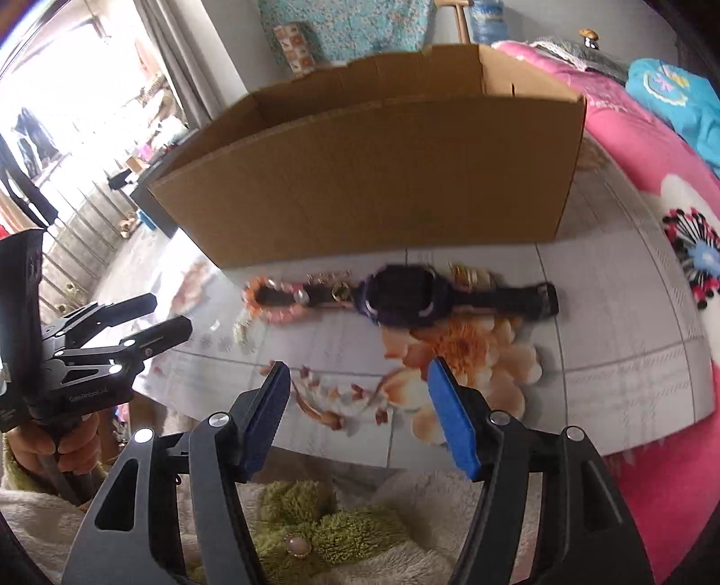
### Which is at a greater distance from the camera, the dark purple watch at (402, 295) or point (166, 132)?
point (166, 132)

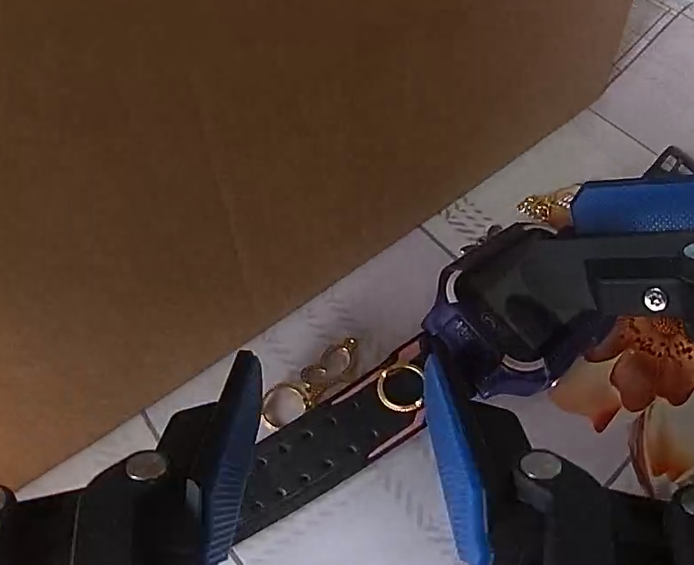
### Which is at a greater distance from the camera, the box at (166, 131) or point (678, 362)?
point (678, 362)

